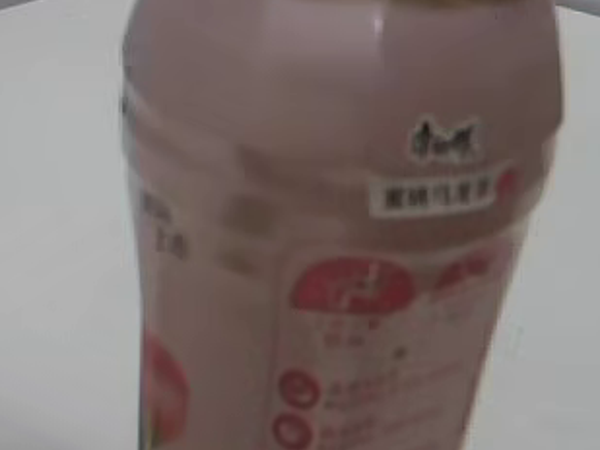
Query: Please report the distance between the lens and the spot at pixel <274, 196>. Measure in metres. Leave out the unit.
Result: 0.110
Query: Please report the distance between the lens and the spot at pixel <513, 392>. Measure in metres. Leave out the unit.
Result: 0.293
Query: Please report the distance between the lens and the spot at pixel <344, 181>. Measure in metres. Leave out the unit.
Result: 0.108
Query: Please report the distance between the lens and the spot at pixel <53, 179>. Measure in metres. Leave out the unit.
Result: 0.374
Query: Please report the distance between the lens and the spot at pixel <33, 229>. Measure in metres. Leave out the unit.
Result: 0.340
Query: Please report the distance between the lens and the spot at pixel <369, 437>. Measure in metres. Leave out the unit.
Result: 0.126
